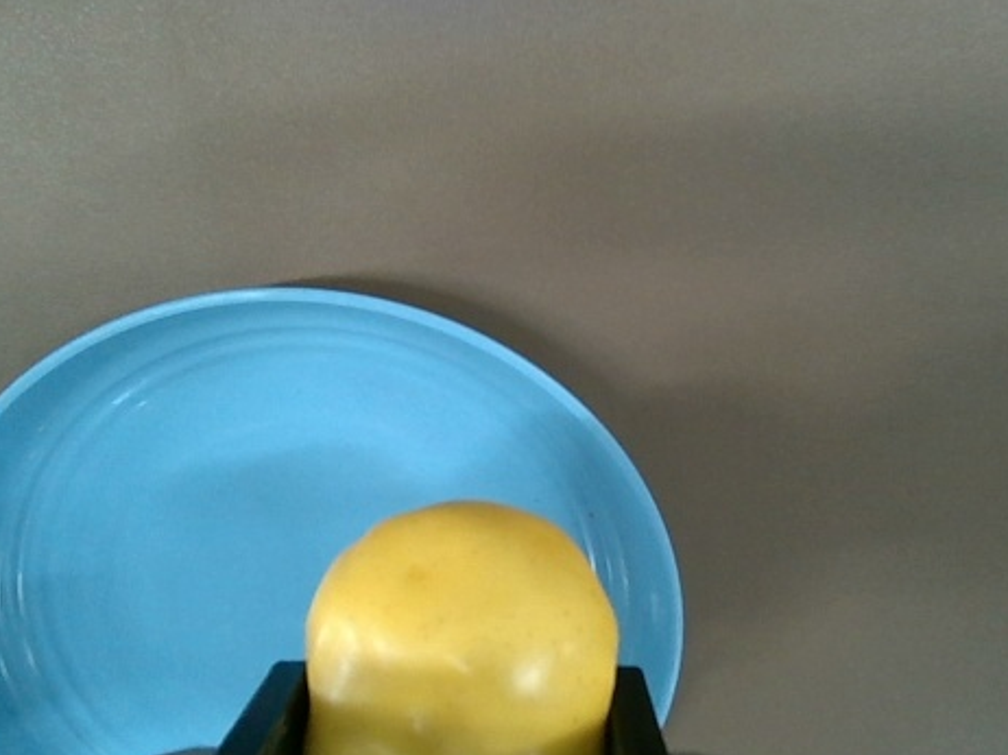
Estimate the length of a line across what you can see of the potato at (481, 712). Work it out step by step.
True size ~ 4.9 cm
Endpoints: (311, 709), (605, 715)
Size in pixels = sqrt((605 - 311)**2 + (715 - 709)**2) = 294 px
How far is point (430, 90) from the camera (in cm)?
20.2
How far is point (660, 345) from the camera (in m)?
0.224
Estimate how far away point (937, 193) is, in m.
0.214
